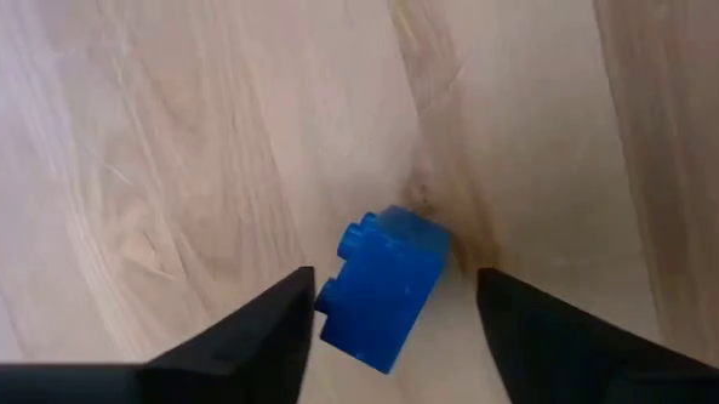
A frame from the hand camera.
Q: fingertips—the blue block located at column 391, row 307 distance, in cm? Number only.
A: 1.6
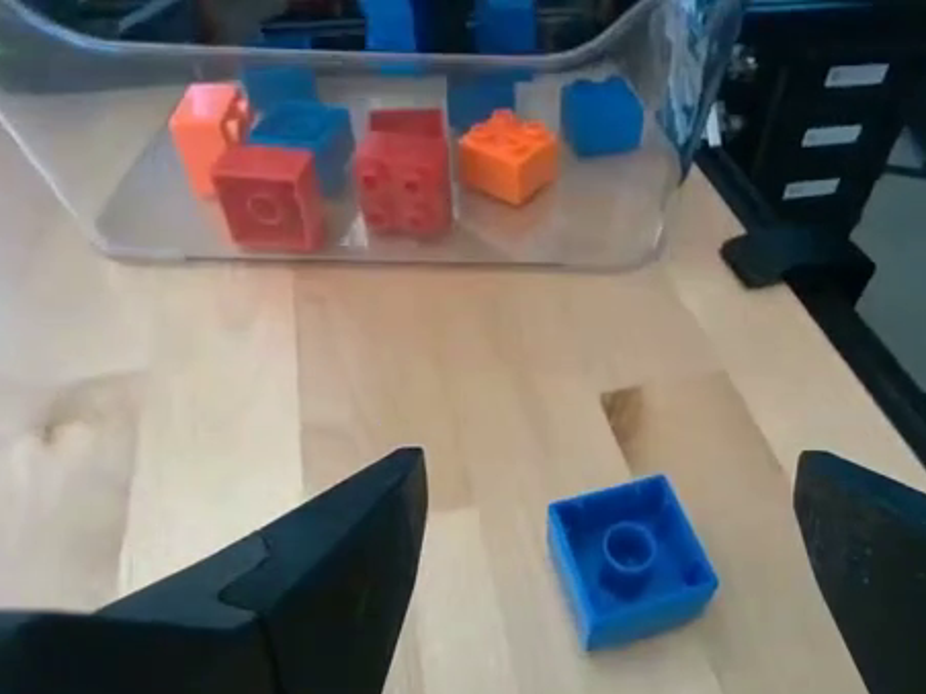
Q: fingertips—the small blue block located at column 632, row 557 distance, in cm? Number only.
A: 6.2
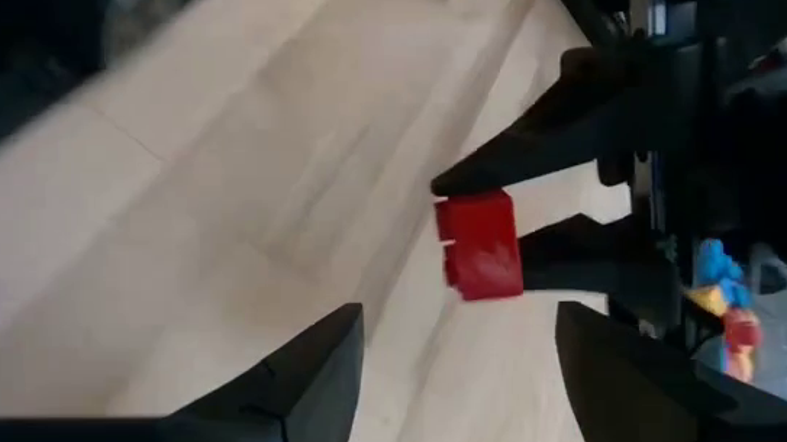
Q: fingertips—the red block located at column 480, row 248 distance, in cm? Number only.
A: 4.1
